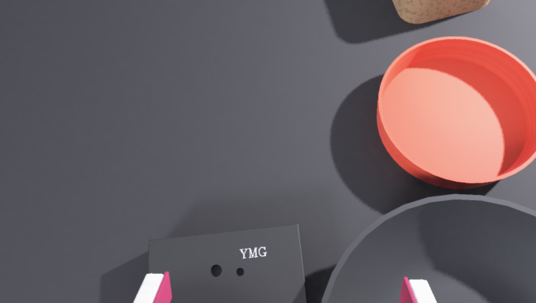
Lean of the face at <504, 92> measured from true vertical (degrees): 90 degrees
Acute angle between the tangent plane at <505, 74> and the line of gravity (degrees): 7 degrees
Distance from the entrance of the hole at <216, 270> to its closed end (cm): 0.5 cm
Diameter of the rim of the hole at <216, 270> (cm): 0.7 cm
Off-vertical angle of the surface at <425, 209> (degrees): 30 degrees
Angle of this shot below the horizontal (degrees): 69 degrees
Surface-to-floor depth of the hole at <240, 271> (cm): 0.5 cm
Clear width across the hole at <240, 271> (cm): 0.5 cm
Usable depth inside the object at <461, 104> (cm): 1.9 cm
